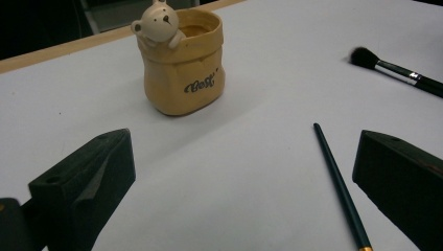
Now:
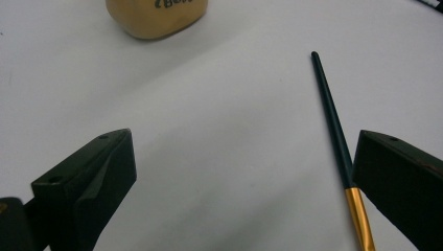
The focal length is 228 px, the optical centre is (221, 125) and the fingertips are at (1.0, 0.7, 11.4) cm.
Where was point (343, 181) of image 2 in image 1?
[356, 241]
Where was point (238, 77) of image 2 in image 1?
[252, 146]
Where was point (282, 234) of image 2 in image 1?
out of view
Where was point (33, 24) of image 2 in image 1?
[85, 105]
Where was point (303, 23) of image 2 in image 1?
[305, 100]
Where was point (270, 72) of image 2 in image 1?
[279, 141]
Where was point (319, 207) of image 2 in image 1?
out of view
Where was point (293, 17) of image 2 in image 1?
[295, 95]
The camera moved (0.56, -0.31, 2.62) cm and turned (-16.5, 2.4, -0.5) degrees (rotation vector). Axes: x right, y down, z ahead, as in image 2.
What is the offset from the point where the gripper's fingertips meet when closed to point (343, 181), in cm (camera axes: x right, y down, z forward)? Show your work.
Match in image 1: (356, 241)
Lens distortion: small
Corrected for the turn = (356, 241) rotated by (16.5, -2.4, 0.5) degrees = (331, 167)
Parallax in y = 167 − 181 = -14 px
Pixels from centre = 167 − 125 = 42 px
Depth = (focal length × move down − pixels from centre × move ahead) ÷ parallax = (228 × (-0.31) − 42 × 2.62) ÷ (-14) = (-70.68 − 110.04) ÷ (-14) = -180.72 ÷ (-14) = 12.9 cm
Right of the camera = (x − centre x) × depth ÷ focal length = (343 − 221) × 12.9 ÷ 228 = 6.9 cm
Down from the camera = (y − centre y) × depth ÷ focal length = (181 − 125) × 12.9 ÷ 228 = 3.2 cm
Offset = (right, down, depth) − fingertips = (6.9, 3.2, 12.9) − (1.0, 0.7, 11.4) = (5.9, 2.5, 1.5) cm
Between the fingers? no
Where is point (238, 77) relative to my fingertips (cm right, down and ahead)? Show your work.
Match in image 1: (252, 146)
Lens distortion: small
Corrected for the turn = (252, 146) rotated by (16.5, -2.4, 0.5) degrees = (243, 80)
Parallax in x = 243 − 238 = 5 px, too small to triangulate
Estimated depth ≈ 17.3 cm
Right of the camera = (x − centre x) × depth ÷ focal length = (238 − 221) × 17.3 ÷ 228 = 1.3 cm
Down from the camera = (y − centre y) × depth ÷ focal length = (77 − 125) × 17.3 ÷ 228 = -3.6 cm
Offset = (right, down, depth) − fingertips = (1.3, -3.6, 17.3) − (1.0, 0.7, 11.4) = (0.3, -4.3, 5.9) cm
Between the fingers? no
